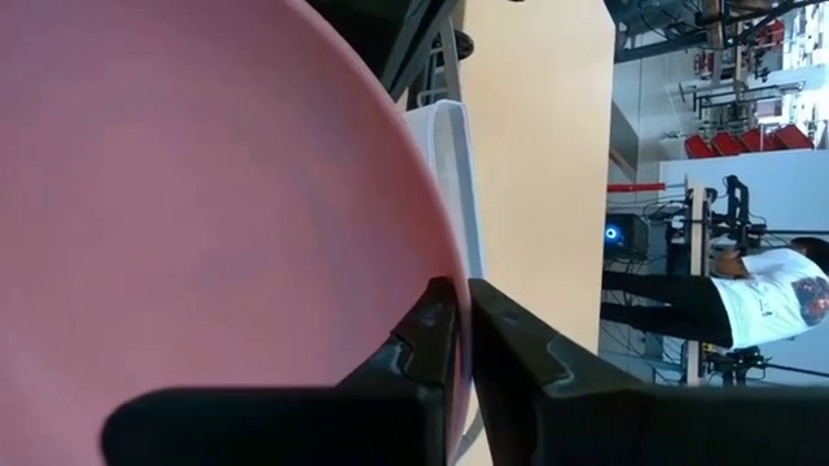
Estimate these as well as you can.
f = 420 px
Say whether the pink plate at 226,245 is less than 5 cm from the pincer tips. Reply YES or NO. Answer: NO
